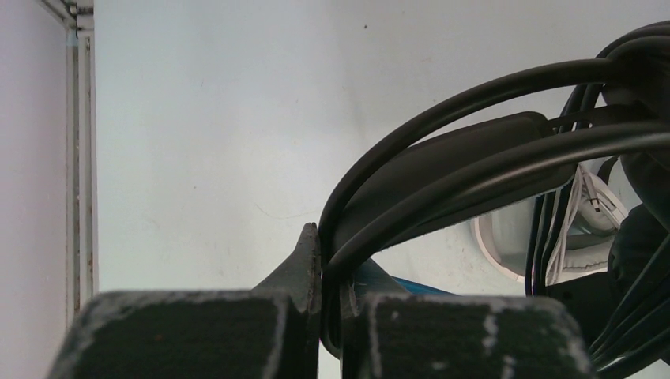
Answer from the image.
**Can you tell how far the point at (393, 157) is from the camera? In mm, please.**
Approx. 111 mm

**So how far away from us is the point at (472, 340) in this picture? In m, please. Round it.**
Approx. 0.03 m

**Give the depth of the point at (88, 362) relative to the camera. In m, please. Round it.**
Approx. 0.03 m

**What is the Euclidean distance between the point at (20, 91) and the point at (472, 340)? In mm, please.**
Approx. 650 mm

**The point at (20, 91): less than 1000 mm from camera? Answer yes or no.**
Yes

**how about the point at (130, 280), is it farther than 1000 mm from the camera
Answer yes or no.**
No

